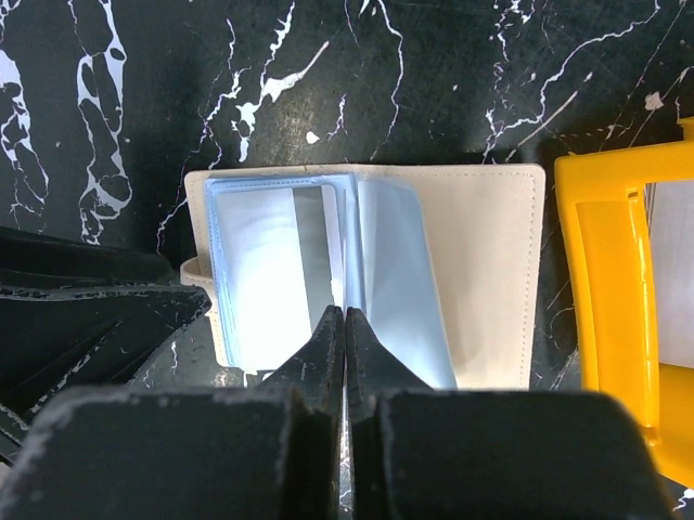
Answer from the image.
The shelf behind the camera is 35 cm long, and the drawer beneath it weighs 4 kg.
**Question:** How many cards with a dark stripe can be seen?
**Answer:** There is one card with a dark stripe.

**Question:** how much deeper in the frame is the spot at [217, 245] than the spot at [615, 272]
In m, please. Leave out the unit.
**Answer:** 0.050

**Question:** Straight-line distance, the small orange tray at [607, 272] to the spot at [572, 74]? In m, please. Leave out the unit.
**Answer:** 0.078

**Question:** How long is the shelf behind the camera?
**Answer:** The shelf behind the camera is 35 cm long.

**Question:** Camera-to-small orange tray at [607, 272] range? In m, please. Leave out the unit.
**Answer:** 0.148

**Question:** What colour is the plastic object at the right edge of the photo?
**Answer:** Yellow-orange

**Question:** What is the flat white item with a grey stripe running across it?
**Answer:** A card with a magnetic-looking stripe

